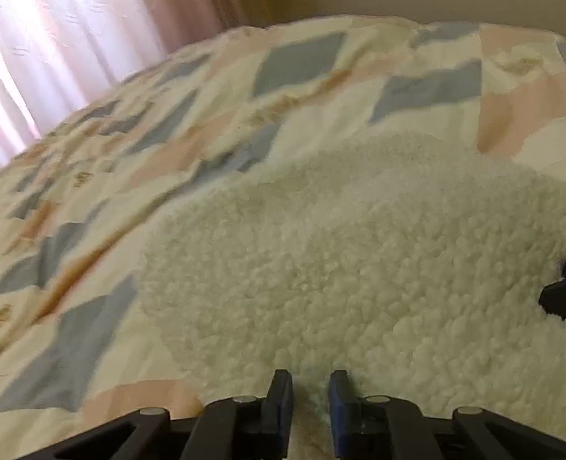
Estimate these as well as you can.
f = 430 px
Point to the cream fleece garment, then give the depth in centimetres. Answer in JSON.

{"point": [379, 234], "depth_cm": 19.1}

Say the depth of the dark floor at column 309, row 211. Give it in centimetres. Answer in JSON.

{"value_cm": null}

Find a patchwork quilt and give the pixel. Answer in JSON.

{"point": [66, 234]}

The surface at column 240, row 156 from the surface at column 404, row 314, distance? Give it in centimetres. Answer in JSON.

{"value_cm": 38.1}

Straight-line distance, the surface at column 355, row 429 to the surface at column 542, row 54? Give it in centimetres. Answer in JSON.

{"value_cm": 58.1}

